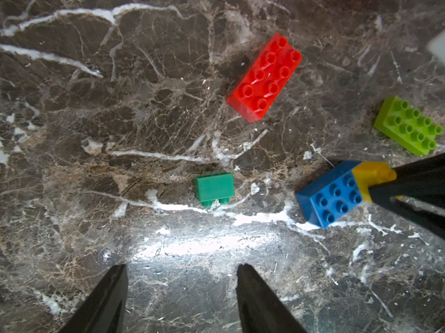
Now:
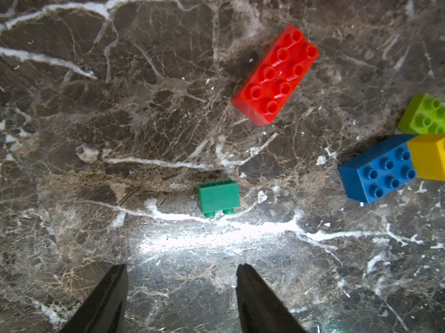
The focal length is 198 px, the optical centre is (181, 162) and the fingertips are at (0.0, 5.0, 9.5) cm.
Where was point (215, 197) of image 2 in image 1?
[212, 188]
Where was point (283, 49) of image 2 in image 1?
[271, 53]
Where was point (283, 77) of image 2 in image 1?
[272, 78]
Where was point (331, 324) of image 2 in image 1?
[322, 312]
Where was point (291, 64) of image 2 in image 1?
[278, 67]
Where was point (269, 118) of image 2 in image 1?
[260, 114]
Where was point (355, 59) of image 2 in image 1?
[334, 65]
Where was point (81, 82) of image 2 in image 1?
[88, 80]
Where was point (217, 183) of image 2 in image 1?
[213, 175]
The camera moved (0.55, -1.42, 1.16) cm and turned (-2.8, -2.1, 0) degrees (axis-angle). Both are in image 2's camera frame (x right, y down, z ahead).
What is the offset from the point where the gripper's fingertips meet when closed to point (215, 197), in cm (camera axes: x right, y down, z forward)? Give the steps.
Same point in image 1: (212, 188)
Lens distortion: small
Without the rotation = (212, 188) rotated by (2.8, 2.1, 0) degrees = (219, 178)
Shift in y = 178 − 197 = -19 px
Pixels from centre = 178 − 162 = 16 px
Depth = (focal length × move down − pixels from centre × move ahead) / shift = (198 × (-1.42) − 16 × 1.16) / (-19) = (-281.16 − 18.56) / (-19) = -299.72 / (-19) = 15.8 cm
Right of the camera ≈ 2.8 cm
Down from the camera ≈ 2.6 cm
Offset = (right, down, depth) − fingertips = (2.8, 2.6, 15.8) − (0.0, 5.0, 9.5) = (2.8, -2.4, 6.3) cm
Between the fingers? no
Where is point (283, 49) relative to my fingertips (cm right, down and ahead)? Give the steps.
Same point in image 1: (271, 53)
Lens distortion: small, but non-square pixels can throw off triangulation
Depth by eye ≈ 14.1 cm
Right of the camera ≈ 7.3 cm
Down from the camera ≈ -7.6 cm
Offset = (right, down, depth) − fingertips = (7.3, -7.6, 14.1) − (0.0, 5.0, 9.5) = (7.3, -12.6, 4.6) cm
Between the fingers? no
